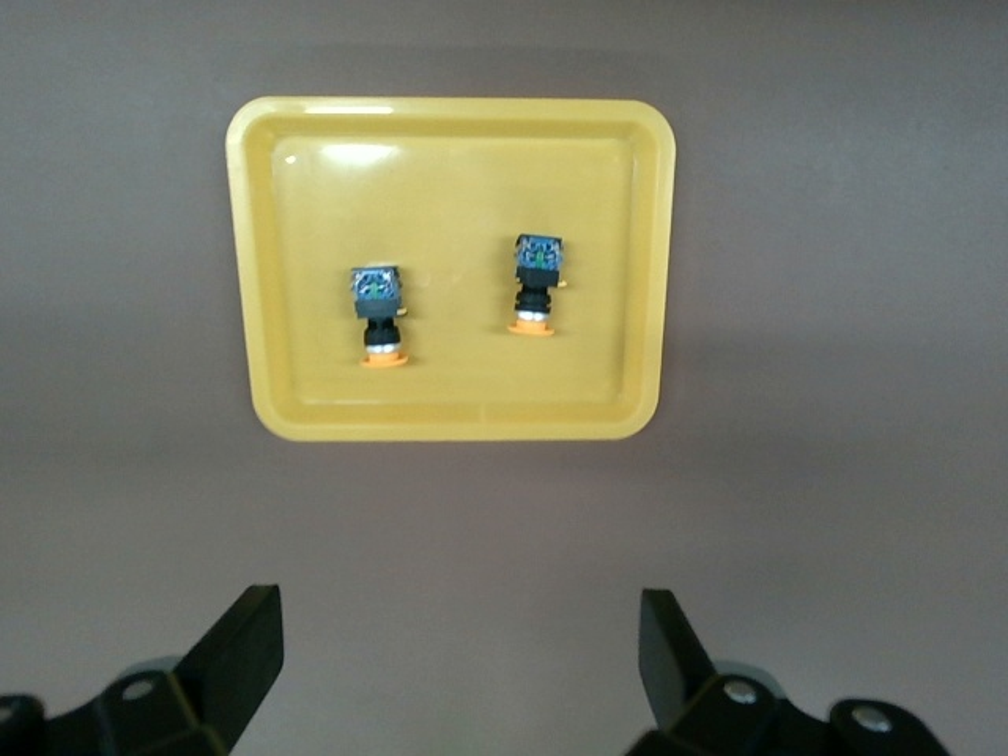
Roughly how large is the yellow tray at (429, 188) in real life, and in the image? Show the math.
True size ≈ 33.7 cm
Edges: (238, 269), (667, 269)
Size in the image = 667 - 238 = 429 px
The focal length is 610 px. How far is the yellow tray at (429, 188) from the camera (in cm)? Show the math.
Depth = focal length * true size / size in the image = 610 * 33.7 / 429 = 47.9 cm
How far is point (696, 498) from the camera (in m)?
0.560
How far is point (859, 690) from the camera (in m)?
0.621
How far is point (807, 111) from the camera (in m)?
0.478
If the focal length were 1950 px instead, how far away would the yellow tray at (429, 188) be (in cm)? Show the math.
Depth = focal length * true size / size in the image = 1950 * 33.7 / 429 = 153.2 cm
